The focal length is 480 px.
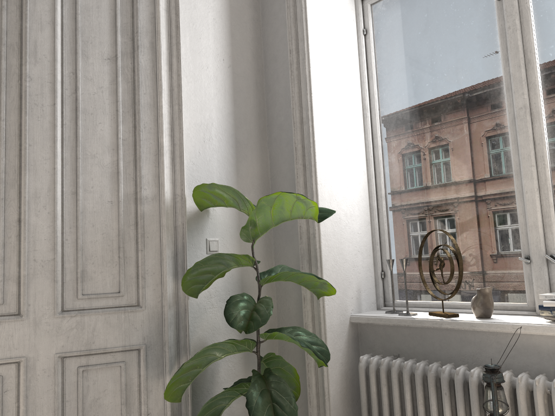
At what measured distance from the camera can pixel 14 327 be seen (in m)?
2.03

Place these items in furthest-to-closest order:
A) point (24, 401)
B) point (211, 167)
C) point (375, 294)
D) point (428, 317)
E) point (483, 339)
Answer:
point (375, 294) > point (211, 167) > point (428, 317) > point (483, 339) > point (24, 401)

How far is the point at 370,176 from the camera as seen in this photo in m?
2.86

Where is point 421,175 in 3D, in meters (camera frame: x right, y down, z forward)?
(0.80, -0.20, 2.67)

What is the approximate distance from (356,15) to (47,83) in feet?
6.05

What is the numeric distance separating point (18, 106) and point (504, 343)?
2.39 metres

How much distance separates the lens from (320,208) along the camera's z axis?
206cm

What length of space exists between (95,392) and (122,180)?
963mm

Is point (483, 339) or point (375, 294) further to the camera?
point (375, 294)

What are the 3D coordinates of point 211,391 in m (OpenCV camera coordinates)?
(-0.33, 0.89, 2.37)

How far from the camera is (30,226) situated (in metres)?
2.10

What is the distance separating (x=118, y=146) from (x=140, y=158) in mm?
116

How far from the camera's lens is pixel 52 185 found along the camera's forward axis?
2146mm

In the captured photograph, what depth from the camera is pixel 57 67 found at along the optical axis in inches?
87.0

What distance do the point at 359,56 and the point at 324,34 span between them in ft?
1.04

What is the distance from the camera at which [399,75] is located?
110 inches

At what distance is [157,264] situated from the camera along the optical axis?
2.27 metres

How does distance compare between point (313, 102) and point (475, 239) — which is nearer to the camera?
point (475, 239)

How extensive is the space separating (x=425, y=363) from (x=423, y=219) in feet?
2.61

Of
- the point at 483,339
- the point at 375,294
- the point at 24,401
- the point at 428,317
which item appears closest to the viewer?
the point at 24,401

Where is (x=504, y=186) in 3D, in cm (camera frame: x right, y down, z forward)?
(111, -12, 235)

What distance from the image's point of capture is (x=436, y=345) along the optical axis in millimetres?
2318

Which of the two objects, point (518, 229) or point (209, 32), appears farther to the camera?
point (209, 32)
